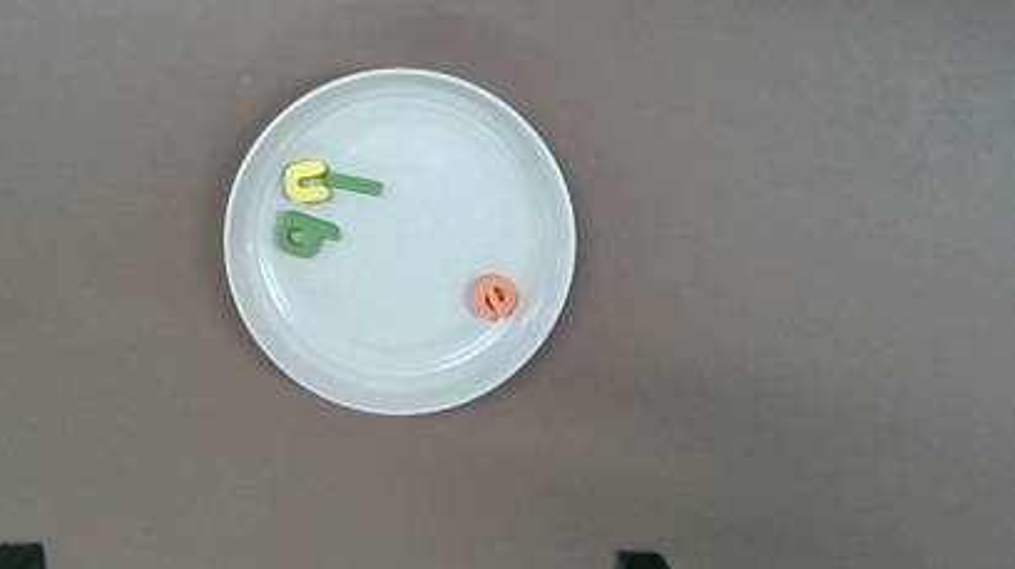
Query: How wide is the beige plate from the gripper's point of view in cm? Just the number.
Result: 19.9
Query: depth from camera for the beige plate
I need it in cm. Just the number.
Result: 56.9
